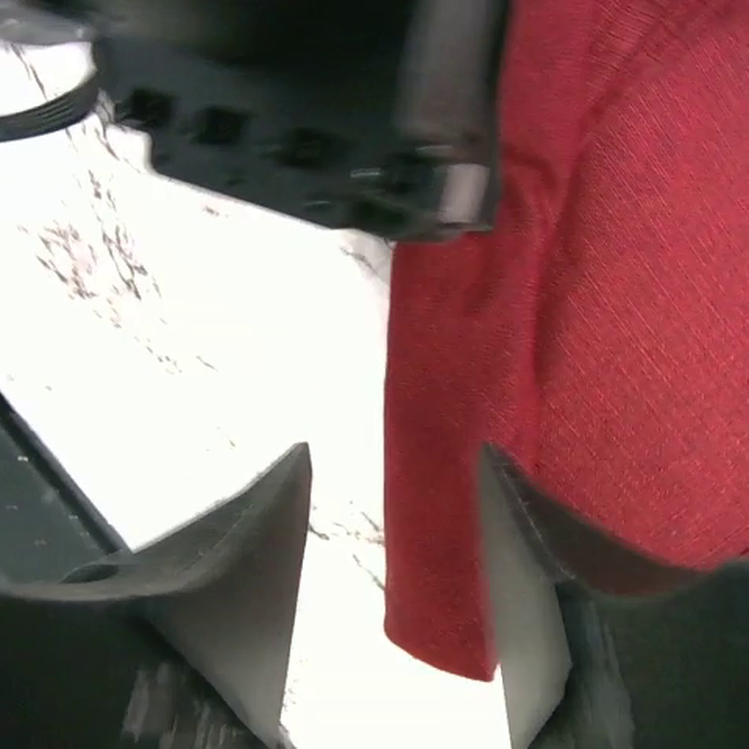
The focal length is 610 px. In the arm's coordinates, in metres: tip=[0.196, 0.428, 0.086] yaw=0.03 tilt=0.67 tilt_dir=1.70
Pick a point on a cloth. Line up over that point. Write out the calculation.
Cloth: at (676, 328)
Where the gripper would land: (413, 406)
Error right in the picture ≈ 0.087 m
Error up in the picture ≈ 0.023 m
Picture right, in the arm's axes = (cos(yaw), sin(yaw)) = (cos(0.03), sin(0.03)) = (1.000, 0.030)
Picture up, in the arm's axes = (-sin(yaw), cos(yaw)) = (-0.030, 1.000)
Move = error right · picture right + error up · picture up = 0.087 · (1.000, 0.030) + 0.023 · (-0.030, 1.000) = (0.086, 0.026) m
Target = tip + move = (0.196, 0.428) + (0.086, 0.026) = (0.282, 0.454) m
Distance to move = √(0.086² + 0.026²) = 0.090 m
Lined up already (within 0.02 m)? 0.090 ≥ 0.02, so no
